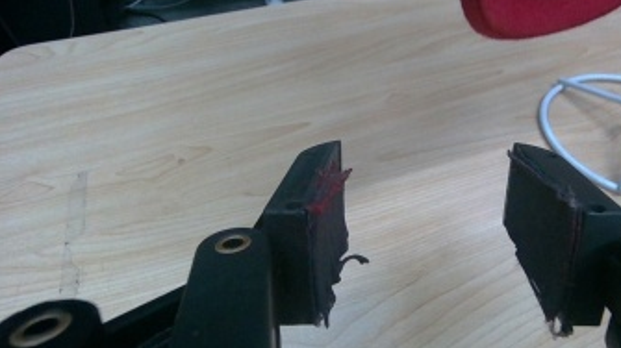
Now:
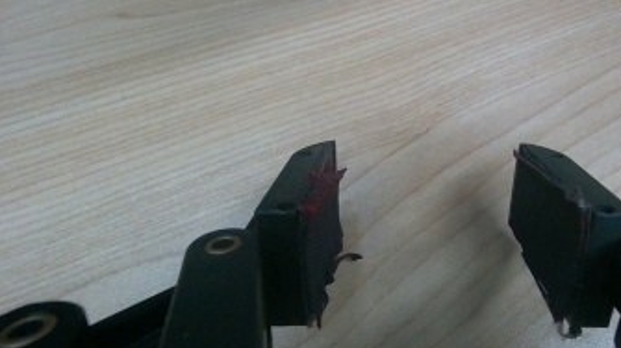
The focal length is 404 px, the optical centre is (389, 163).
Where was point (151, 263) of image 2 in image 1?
hidden
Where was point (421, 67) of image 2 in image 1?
[416, 239]
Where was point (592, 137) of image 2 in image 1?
[510, 291]
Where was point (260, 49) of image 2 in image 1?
hidden
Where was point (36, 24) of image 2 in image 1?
[202, 197]
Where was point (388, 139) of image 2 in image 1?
[392, 284]
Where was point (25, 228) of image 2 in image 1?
hidden
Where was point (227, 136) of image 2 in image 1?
hidden
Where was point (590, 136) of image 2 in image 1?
[509, 290]
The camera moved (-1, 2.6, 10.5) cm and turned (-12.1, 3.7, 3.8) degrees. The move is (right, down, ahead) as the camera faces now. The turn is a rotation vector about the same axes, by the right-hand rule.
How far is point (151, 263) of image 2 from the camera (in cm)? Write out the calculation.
In image 1: hidden, so can't triangulate
Depth ≈ 10.2 cm
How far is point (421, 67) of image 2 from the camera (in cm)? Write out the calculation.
In image 1: (416, 239)
Lens distortion: small
Without the rotation = (416, 239) rotated by (12.1, -3.7, -3.8) degrees = (392, 152)
Shift in y = 152 - 67 = 85 px
Pixels from centre = 152 - 163 = -11 px
Depth = (focal length * move down - pixels from centre * move ahead) / shift = (404 * 2.6 - (-11) * 10.5) / 85 = (1050.4 - (-115.5)) / 85 = 1165.9 / 85 = 13.7 cm
